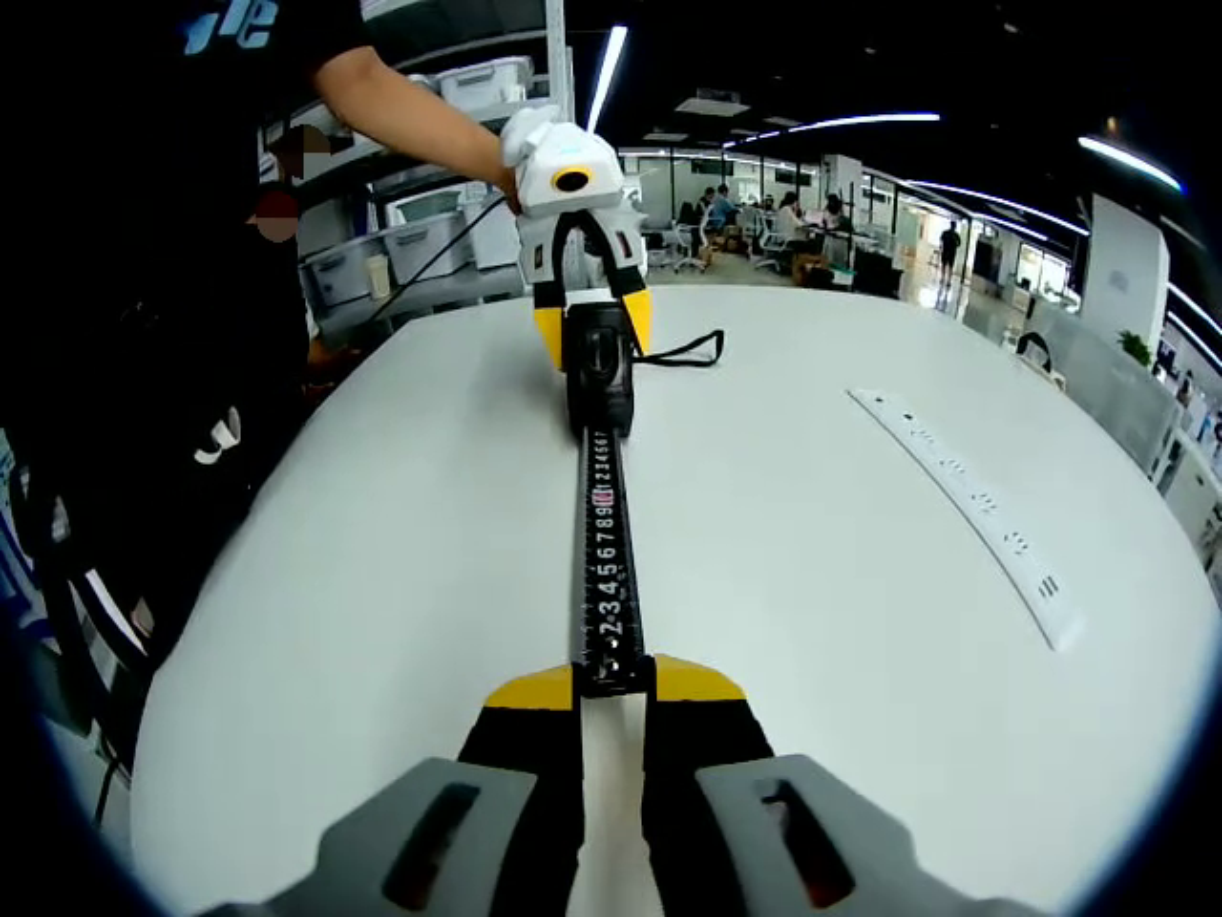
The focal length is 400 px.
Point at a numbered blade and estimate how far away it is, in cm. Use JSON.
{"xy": [613, 639], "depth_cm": 13.1}
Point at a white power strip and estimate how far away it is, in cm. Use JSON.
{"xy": [930, 459], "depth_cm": 24.4}
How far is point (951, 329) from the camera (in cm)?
57.3
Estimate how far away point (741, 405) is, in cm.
31.2
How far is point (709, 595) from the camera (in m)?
0.18
